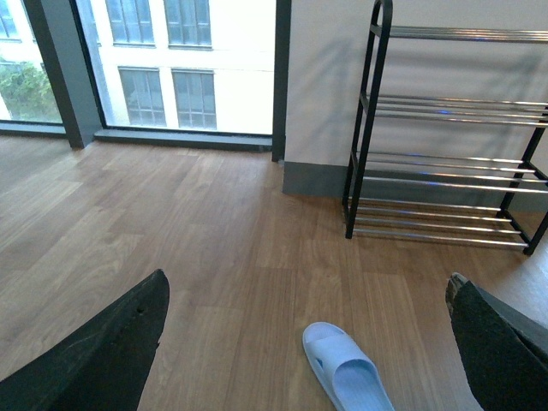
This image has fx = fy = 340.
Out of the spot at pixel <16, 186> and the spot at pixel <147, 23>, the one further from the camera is the spot at pixel <147, 23>.
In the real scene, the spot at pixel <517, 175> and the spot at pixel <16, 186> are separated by 1.6 m, point to point.
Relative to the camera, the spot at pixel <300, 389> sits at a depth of 0.6 m.
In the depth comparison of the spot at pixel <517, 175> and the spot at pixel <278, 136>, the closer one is the spot at pixel <517, 175>.
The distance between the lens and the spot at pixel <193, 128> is 1.7 m.
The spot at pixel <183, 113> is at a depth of 1.7 m.
